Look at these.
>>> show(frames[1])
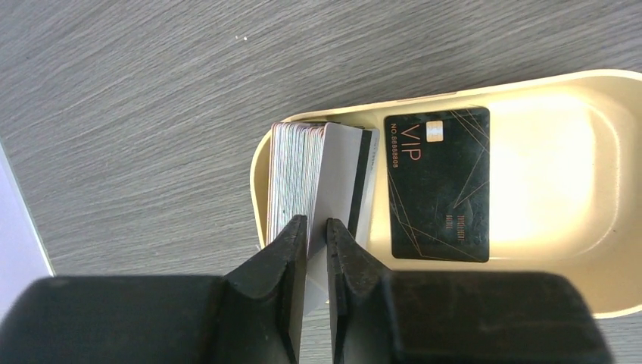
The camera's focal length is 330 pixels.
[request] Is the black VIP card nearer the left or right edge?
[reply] right
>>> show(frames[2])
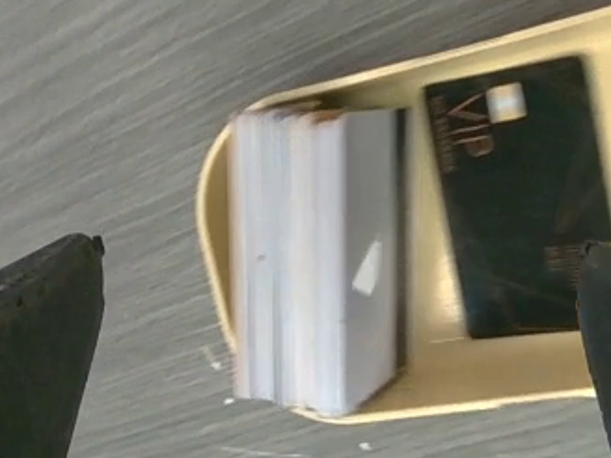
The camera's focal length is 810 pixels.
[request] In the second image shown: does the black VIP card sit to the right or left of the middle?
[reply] right
